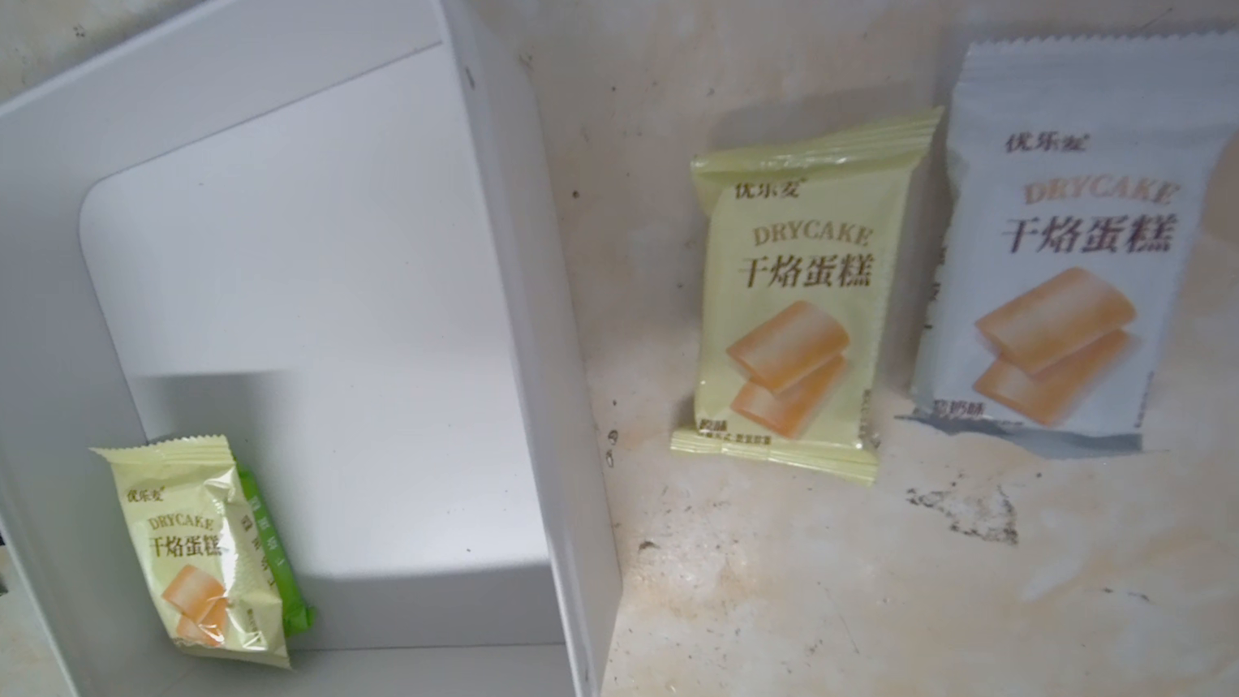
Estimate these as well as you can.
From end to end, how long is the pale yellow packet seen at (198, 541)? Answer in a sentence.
I'd guess 79 mm.

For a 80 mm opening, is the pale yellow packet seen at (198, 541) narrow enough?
Yes.

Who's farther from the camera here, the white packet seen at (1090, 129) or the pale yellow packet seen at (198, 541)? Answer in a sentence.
The pale yellow packet lies farther out.

